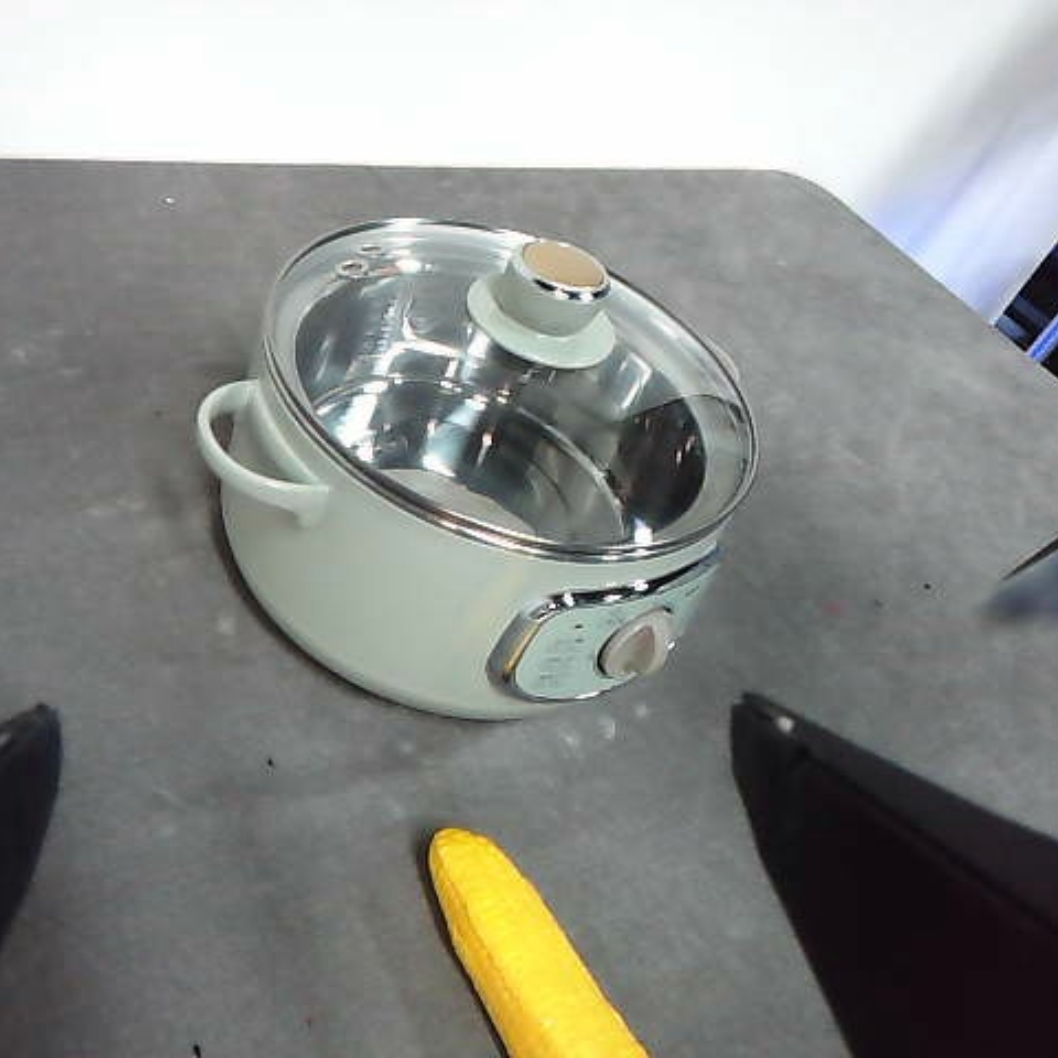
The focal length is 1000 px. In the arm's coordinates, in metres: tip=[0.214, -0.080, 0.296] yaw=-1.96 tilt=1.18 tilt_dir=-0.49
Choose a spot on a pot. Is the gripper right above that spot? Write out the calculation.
Pot: at (486, 468)
Going straight down, the gripper lands: below the image
Error right in the image ~ 0.110 m
Error up in the image ~ 0.362 m
Image right, in the arm's axes = (cos(yaw), sin(yaw)) = (cos(-1.96), sin(-1.96)) = (-0.379, -0.925)
Image up, in the arm's axes = (-sin(yaw), cos(yaw)) = (0.925, -0.379)
Move = error right * image right + error up * image up = 0.110 * (-0.379, -0.925) + 0.362 * (0.925, -0.379) = (0.293, -0.239) m
Target = tip + move = (0.214, -0.080) + (0.293, -0.239) = (0.507, -0.319) m
Length of the move = sqrt(0.293**2 + (-0.239)**2) = 0.378 m
Lined up (within 0.02 m)? 0.378 >= 0.02, so no
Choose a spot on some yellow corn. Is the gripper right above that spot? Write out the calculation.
Yellow corn: at (549, 1012)
Going straight down, the gripper lands: below the image
Error right in the image ~ 0.112 m
Error up in the image ~ 0.063 m
Image right, in the arm's axes = (cos(yaw), sin(yaw)) = (cos(-1.96), sin(-1.96)) = (-0.379, -0.925)
Image up, in the arm's axes = (-sin(yaw), cos(yaw)) = (0.925, -0.379)
Move = error right * image right + error up * image up = 0.112 * (-0.379, -0.925) + 0.063 * (0.925, -0.379) = (0.016, -0.127) m
Target = tip + move = (0.214, -0.080) + (0.016, -0.127) = (0.230, -0.207) m
Length of the move = sqrt(0.016**2 + (-0.127)**2) = 0.128 m
Lined up (within 0.02 m)? 0.128 >= 0.02, so no
